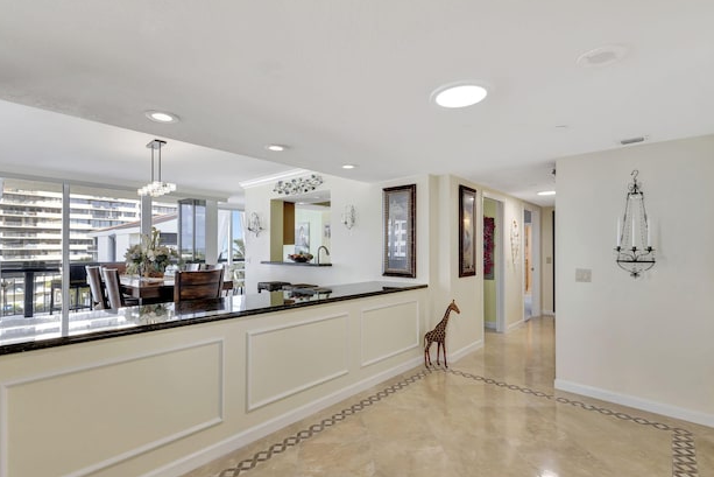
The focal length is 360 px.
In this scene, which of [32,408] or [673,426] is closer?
[32,408]

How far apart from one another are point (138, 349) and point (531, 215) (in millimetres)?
6501

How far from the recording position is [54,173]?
540 cm

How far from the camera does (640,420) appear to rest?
105 inches

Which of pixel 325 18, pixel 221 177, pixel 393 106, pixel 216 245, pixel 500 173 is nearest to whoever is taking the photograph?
pixel 325 18

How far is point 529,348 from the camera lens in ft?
15.1

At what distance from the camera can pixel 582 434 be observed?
2.46 metres

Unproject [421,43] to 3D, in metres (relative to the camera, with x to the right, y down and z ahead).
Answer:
(0.26, -0.79, 1.46)

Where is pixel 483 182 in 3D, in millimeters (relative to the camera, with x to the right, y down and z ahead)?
(1613, -707, 4521)

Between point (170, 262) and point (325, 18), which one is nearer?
point (325, 18)

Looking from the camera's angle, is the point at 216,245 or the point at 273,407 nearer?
the point at 273,407

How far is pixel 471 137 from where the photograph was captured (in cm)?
267

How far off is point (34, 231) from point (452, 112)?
6.45 meters

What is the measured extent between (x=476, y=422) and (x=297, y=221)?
7492 millimetres

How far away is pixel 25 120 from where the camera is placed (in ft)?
11.2

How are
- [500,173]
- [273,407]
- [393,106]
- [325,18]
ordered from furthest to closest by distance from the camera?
[500,173]
[273,407]
[393,106]
[325,18]

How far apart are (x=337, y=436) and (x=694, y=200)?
315 cm

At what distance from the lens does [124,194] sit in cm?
641

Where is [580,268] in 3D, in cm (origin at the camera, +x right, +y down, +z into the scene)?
(201, 27, 318)

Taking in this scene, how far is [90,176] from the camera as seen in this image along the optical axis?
5695 mm

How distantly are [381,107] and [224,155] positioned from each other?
3.05 metres

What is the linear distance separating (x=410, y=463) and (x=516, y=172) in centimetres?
303

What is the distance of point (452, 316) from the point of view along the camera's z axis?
412 cm
